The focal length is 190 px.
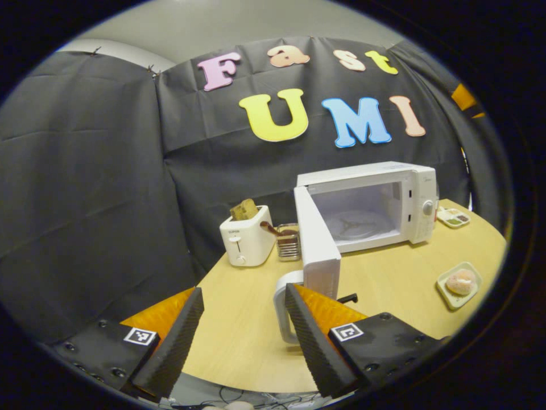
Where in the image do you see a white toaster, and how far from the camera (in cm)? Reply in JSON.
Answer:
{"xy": [247, 236], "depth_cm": 55.3}

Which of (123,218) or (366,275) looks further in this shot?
(123,218)

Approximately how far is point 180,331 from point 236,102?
1.042 meters

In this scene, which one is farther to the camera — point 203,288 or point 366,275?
point 203,288

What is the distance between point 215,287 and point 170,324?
476mm

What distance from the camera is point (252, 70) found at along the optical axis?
0.783m

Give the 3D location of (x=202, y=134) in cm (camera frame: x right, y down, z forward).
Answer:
(-35.6, -43.2, 84.3)

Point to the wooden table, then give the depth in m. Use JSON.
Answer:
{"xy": [240, 336], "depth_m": 0.290}

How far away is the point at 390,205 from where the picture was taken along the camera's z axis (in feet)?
1.726

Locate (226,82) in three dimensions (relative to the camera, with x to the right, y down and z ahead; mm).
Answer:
(-229, -811, 806)

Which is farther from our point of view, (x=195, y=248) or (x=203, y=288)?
(x=195, y=248)

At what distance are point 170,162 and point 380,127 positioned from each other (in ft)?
3.879

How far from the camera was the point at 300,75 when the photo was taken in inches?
30.43

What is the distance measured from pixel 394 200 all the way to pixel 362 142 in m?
0.488

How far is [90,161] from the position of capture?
1.406 ft

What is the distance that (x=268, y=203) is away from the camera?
90.8 centimetres

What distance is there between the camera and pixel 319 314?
9.6 centimetres

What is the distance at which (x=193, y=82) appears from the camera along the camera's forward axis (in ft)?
2.605

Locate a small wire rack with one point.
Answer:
(288, 241)

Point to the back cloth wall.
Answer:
(75, 188)

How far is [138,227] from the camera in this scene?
0.650m
